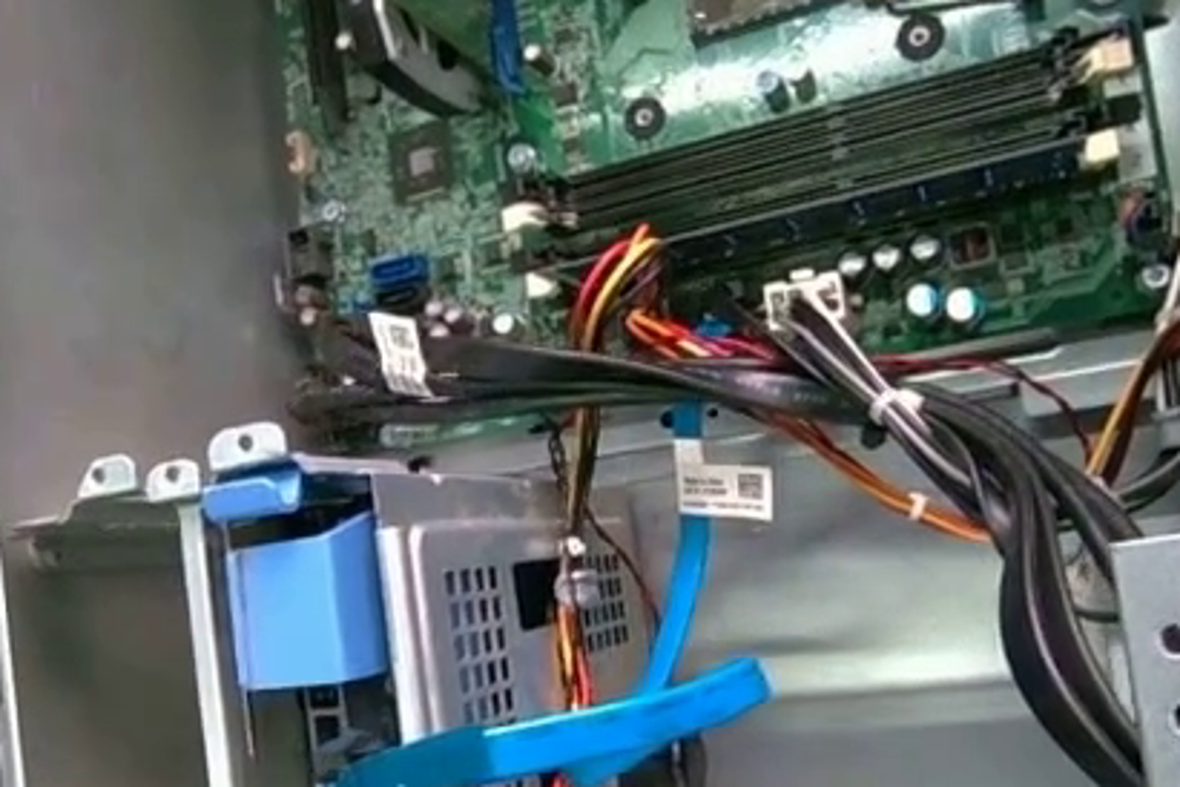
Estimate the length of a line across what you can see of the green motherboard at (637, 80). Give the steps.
True span ≈ 25.0 cm
Edge pixels: (285, 80), (1144, 80)
Span in pixels = 1144 − 285 = 859 px
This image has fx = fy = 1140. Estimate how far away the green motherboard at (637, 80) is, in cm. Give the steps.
Distance = focal length × true span / span in pixels = 1140 × 25.0 / 859 = 33.2 cm
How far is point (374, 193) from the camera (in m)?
0.360
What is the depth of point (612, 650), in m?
0.293
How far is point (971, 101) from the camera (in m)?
0.281
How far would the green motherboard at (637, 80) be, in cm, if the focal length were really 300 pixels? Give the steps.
Distance = focal length × true span / span in pixels = 300 × 25.0 / 859 = 8.7 cm
